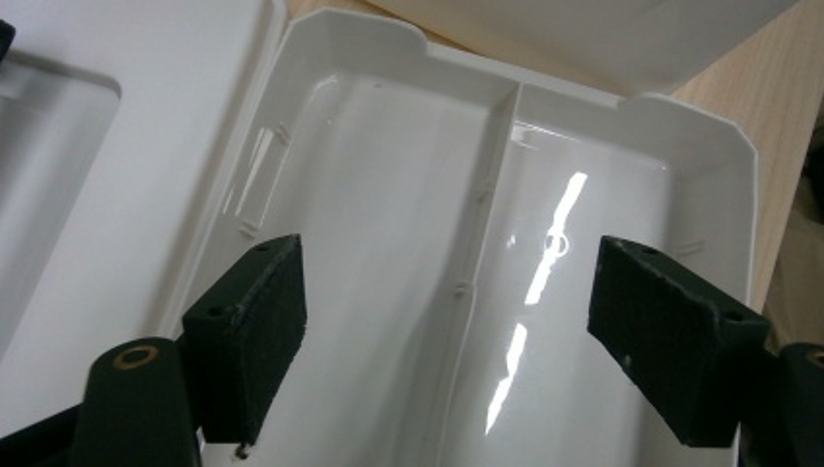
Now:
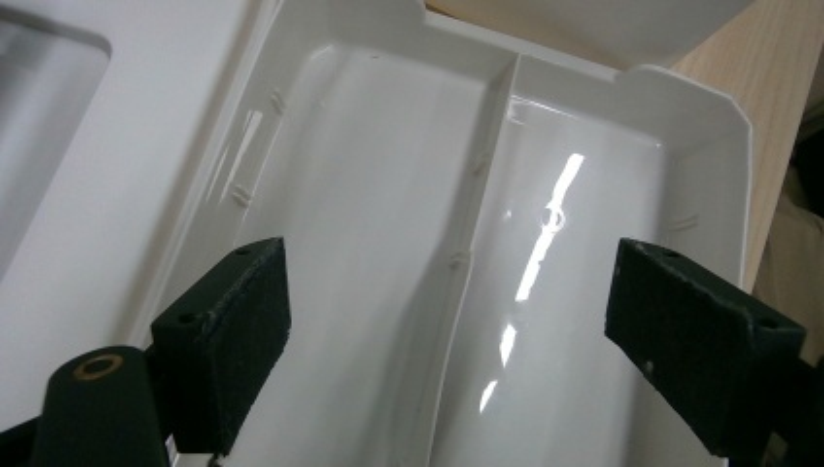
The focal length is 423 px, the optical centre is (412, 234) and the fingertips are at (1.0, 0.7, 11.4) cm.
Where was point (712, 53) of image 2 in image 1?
[715, 80]
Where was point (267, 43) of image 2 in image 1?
[272, 78]
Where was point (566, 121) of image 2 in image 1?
[570, 145]
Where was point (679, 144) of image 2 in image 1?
[684, 167]
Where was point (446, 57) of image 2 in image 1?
[448, 85]
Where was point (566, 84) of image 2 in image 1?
[569, 110]
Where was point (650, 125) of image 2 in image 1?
[654, 148]
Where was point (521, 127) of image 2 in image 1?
[526, 151]
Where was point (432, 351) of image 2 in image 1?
[438, 377]
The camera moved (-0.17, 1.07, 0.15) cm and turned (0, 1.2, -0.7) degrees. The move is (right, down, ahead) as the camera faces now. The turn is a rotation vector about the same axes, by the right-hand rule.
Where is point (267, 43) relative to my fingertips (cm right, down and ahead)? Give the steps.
Match in image 1: (272, 78)
Lens distortion: small
With the camera's turn undone = (272, 78) rotated by (0, -1.2, 0.7) degrees = (264, 75)
Parallax in y = 75 - 43 = 32 px
Pixels from centre = 75 - 234 = -159 px
Depth = (focal length * move down - pixels from centre * move ahead) / parallax = (423 * 1.07 - (-159) * 0.15) / 32 = (452.61 - (-23.85)) / 32 = 476.46 / 32 = 14.9 cm
Right of the camera = (x - centre x) * depth / focal length = (267 - 412) * 14.9 / 423 = -5.1 cm
Down from the camera = (y - centre y) * depth / focal length = (43 - 234) * 14.9 / 423 = -6.7 cm
From the fingertips = (right, down, depth) - fingertips = (-5.1, -6.7, 14.9) - (1.0, 0.7, 11.4) = (-6.1, -7.4, 3.5) cm
Between the fingers? no
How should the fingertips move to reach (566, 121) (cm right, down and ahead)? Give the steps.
Match in image 1: (570, 145)
Lens distortion: small
With the camera's turn undone = (570, 145) rotated by (0, -1.2, 0.7) degrees = (561, 148)
Parallax in y = 148 - 121 = 27 px
Pixels from centre = 148 - 234 = -86 px
Depth = (focal length * move down - pixels from centre * move ahead) / parallax = (423 * 1.07 - (-86) * 0.15) / 27 = (452.61 - (-12.9)) / 27 = 465.51 / 27 = 17.2 cm
Right of the camera = (x - centre x) * depth / focal length = (566 - 412) * 17.2 / 423 = 6.3 cm
Down from the camera = (y - centre y) * depth / focal length = (121 - 234) * 17.2 / 423 = -4.6 cm
From the fingertips = (right, down, depth) - fingertips = (6.3, -4.6, 17.2) - (1.0, 0.7, 11.4) = (5.3, -5.3, 5.8) cm
Between the fingers? no
